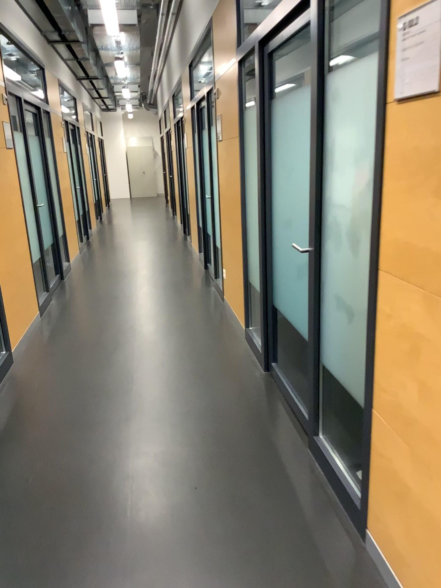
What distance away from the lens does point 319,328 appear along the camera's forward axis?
7.32 ft

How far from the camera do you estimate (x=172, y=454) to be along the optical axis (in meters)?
2.45

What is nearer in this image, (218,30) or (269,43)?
(269,43)

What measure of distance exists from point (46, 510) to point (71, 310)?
2.92 m

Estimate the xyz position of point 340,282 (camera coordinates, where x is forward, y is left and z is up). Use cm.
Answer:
(199, -49, 2)

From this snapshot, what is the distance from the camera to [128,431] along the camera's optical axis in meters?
2.66

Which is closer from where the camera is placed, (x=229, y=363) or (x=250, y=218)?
(x=250, y=218)

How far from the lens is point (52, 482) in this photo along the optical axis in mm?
2262

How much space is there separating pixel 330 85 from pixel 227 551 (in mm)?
1832

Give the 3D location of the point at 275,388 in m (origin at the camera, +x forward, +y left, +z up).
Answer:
(3.12, -0.36, -0.65)

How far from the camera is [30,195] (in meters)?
4.65

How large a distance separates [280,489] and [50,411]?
1.49 metres

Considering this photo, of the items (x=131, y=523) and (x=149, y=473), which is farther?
(x=149, y=473)

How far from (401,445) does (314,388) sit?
4.67 feet

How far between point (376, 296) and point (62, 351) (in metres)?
2.87

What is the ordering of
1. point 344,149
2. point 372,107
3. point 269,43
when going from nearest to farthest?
1. point 372,107
2. point 344,149
3. point 269,43

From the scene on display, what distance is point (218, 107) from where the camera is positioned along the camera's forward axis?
4.02 meters

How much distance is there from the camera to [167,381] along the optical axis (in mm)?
3246

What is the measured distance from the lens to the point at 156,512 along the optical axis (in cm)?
205

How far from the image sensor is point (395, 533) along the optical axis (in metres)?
1.59

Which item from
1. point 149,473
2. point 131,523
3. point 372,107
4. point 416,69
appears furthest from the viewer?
point 149,473

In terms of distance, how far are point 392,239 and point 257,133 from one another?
1.70 metres

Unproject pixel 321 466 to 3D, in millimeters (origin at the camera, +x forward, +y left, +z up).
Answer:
(2227, -467, -818)
